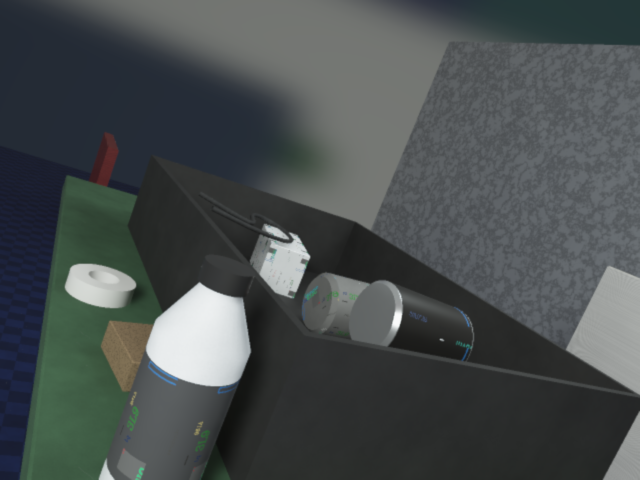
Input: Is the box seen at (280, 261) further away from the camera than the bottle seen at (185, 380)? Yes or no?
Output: Yes
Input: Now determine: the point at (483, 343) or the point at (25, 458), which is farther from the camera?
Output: point at (483, 343)
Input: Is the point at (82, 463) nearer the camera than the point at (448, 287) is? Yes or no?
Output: Yes
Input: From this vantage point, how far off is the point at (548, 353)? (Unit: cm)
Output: 63.1
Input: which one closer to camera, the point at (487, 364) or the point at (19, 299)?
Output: point at (487, 364)
